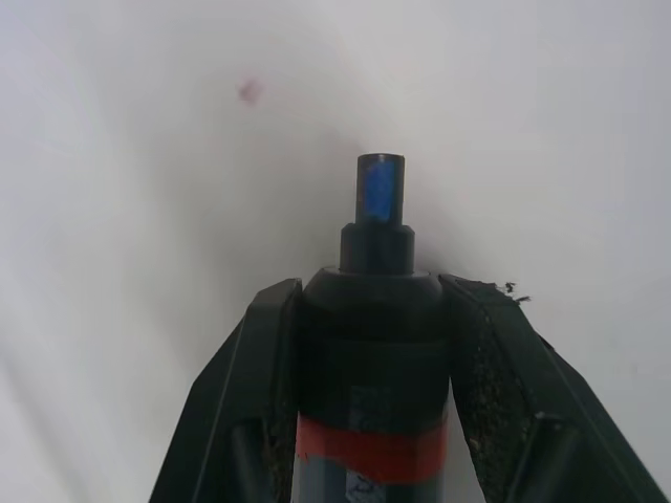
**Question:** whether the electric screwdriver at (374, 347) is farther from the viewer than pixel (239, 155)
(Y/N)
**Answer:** N.

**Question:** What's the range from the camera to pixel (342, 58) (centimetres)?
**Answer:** 11.5 centimetres.

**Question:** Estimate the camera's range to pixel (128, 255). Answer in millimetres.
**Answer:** 133 millimetres.

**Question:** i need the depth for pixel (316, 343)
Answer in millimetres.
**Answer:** 85 millimetres.

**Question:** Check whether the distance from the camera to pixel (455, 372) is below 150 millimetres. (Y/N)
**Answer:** Y.

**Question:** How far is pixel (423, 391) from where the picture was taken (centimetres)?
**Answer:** 8.1 centimetres.

